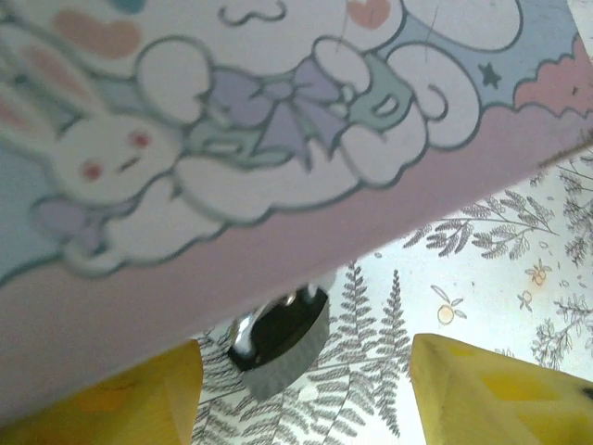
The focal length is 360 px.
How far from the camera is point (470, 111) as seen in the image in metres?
0.069

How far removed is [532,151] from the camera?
74mm

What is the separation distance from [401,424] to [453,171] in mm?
110

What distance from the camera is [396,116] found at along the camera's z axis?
0.208 ft

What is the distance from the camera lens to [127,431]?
58mm

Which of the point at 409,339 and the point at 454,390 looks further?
the point at 409,339

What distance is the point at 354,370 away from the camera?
13.2 cm

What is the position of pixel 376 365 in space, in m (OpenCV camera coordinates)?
(0.029, 0.054, 0.135)

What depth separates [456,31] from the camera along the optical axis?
0.233 feet

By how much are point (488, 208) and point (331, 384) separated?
0.368 ft

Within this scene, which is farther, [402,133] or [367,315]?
[367,315]

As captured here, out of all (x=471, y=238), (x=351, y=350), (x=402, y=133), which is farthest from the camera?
(x=471, y=238)

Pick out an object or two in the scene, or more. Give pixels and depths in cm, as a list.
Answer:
- table (482, 269): 16.4 cm
- cartoon-printed box (278, 111): 5.7 cm

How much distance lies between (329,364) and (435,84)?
99 millimetres

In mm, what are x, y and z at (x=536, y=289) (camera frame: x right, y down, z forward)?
(116, 33, 176)

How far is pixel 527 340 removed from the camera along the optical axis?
6.62 inches

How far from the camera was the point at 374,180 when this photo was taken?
61 millimetres
